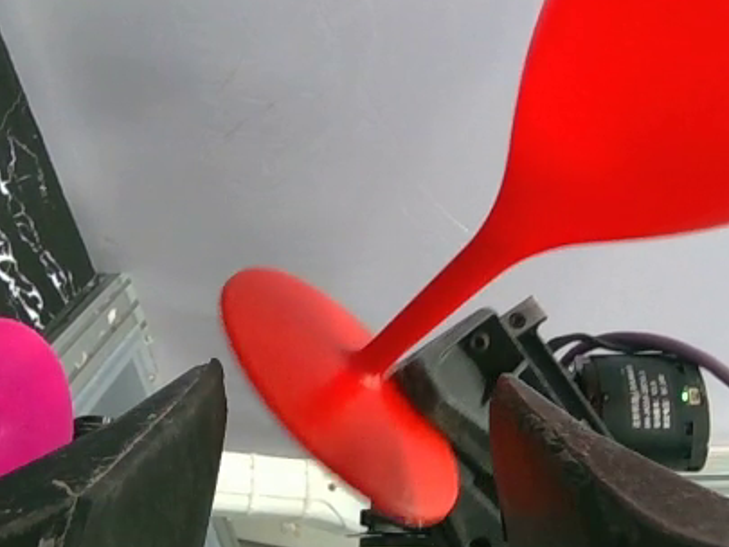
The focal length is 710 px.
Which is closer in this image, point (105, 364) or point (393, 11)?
point (393, 11)

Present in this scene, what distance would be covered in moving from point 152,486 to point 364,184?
2.054ft

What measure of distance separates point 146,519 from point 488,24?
23.40 inches

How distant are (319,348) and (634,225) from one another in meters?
0.073

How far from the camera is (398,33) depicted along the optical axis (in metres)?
0.632

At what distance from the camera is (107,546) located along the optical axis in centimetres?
8.1

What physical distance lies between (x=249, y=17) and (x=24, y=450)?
49.6 cm

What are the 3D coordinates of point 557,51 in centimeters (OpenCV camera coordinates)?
(3.7, -4.2, 13.5)

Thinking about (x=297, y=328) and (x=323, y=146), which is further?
(x=323, y=146)

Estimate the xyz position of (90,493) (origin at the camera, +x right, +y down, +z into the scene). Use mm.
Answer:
(-31, 25, 79)

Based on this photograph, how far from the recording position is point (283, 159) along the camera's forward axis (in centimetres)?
71.0

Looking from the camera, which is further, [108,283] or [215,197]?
[108,283]

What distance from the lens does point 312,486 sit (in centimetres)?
57.8

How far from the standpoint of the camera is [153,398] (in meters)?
0.120

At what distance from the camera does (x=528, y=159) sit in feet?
0.472

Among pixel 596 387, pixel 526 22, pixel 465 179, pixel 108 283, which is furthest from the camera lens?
pixel 108 283

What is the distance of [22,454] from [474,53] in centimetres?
51.2

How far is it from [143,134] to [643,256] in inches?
20.41

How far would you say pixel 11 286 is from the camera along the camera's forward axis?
2.077ft

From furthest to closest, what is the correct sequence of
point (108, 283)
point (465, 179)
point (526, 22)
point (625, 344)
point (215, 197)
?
1. point (108, 283)
2. point (215, 197)
3. point (465, 179)
4. point (526, 22)
5. point (625, 344)

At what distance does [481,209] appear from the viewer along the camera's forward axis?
0.705 m

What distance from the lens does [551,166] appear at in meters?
0.141

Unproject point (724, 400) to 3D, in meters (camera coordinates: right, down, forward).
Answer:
(0.392, 0.138, 0.761)
